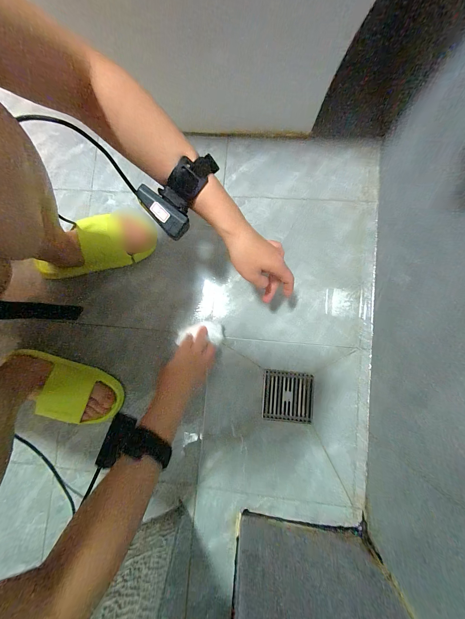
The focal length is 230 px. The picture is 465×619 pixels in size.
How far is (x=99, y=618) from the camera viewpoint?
1.025ft

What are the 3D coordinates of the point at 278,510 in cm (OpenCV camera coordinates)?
(8.7, 38.3, 43.2)

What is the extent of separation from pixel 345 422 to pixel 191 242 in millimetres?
479

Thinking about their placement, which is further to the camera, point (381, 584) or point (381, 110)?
point (381, 110)

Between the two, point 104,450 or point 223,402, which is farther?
point 223,402

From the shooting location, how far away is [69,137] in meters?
0.514

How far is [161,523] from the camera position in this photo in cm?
42.9

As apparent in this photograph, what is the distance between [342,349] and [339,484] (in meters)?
0.261

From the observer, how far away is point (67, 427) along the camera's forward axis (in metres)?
0.490

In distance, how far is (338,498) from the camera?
438mm

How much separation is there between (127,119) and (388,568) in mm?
716

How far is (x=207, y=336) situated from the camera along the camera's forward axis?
1.543 ft

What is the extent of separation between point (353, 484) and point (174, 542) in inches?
13.38

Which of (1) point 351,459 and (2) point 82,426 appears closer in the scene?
(1) point 351,459

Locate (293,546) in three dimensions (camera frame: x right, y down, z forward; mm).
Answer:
(106, 412, 395)

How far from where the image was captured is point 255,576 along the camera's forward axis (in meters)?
0.347

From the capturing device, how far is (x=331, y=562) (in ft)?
1.222

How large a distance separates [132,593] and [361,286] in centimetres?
61.7

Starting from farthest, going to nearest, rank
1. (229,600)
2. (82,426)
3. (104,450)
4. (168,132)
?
1. (82,426)
2. (229,600)
3. (104,450)
4. (168,132)

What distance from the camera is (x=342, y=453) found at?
0.442 metres

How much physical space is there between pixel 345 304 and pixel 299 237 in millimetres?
166

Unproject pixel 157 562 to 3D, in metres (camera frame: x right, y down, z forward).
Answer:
(-0.117, 0.393, 0.353)

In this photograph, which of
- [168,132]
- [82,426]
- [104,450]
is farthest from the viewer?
[82,426]
